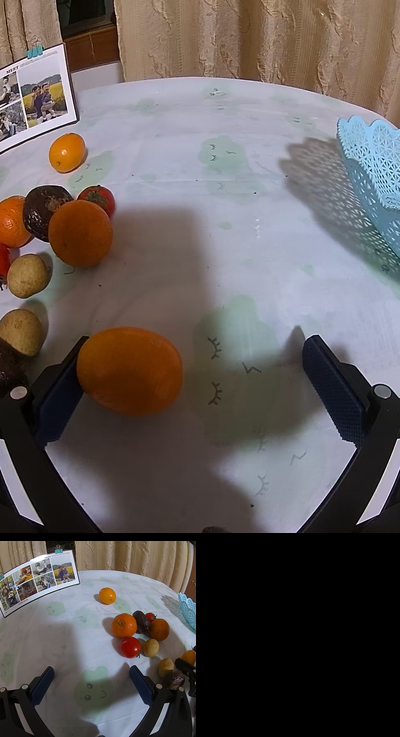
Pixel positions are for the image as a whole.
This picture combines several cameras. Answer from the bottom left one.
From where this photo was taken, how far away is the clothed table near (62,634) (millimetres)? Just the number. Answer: 145
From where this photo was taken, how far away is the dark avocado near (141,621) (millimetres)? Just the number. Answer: 129
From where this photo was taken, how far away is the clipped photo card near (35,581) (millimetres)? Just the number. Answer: 197
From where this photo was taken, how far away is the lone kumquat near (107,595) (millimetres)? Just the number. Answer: 184
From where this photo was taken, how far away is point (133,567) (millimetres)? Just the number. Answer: 536
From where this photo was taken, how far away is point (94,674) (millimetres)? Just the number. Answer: 108
